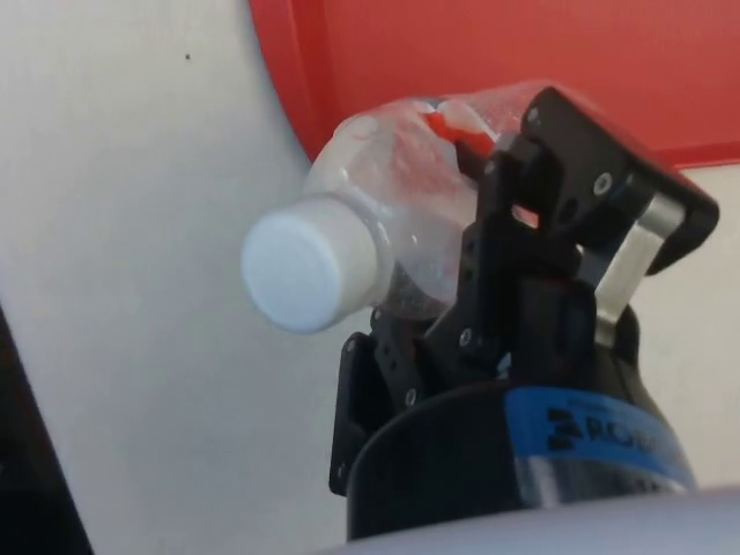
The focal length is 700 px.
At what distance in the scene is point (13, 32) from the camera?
16.11 inches

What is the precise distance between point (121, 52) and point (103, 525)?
37.3 centimetres

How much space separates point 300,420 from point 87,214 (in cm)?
20.5

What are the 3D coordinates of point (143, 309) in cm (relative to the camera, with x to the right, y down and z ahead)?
(-15.7, 1.3, 48.5)

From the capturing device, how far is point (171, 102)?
0.424 meters

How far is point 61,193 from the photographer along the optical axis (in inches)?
17.76

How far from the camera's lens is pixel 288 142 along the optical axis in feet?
1.414

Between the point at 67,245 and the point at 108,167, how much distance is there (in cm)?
6.4

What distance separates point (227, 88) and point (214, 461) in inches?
11.09

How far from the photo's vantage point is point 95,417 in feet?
1.729

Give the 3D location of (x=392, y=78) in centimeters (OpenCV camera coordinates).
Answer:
(1.2, -12.3, 41.0)

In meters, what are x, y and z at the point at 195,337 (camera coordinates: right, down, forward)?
(-0.124, 0.033, 0.493)

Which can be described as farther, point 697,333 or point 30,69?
point 697,333

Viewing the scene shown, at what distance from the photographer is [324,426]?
1.713ft

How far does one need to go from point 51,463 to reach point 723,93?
528 millimetres

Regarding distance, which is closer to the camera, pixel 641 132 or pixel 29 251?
pixel 641 132

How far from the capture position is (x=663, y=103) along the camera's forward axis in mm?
408

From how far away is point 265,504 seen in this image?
1.829 feet

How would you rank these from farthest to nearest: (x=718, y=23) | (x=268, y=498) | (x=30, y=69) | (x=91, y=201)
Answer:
(x=268, y=498) → (x=91, y=201) → (x=30, y=69) → (x=718, y=23)

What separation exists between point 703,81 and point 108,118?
34.9cm

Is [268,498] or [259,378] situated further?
[268,498]

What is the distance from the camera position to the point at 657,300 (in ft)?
1.525

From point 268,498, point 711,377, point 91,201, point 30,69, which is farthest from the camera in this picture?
point 268,498
